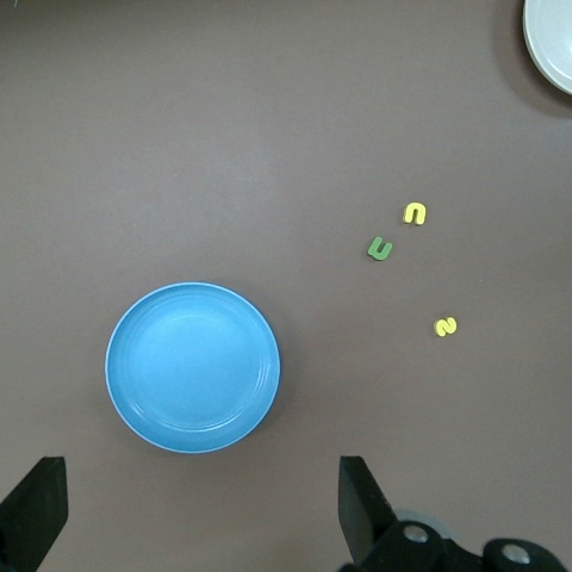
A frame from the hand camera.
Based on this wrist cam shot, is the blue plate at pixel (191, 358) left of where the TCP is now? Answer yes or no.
Yes.
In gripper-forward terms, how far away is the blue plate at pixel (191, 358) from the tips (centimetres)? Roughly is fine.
38 centimetres.
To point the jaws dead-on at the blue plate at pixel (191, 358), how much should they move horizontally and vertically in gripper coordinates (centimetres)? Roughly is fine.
4 centimetres to the left, 5 centimetres down.
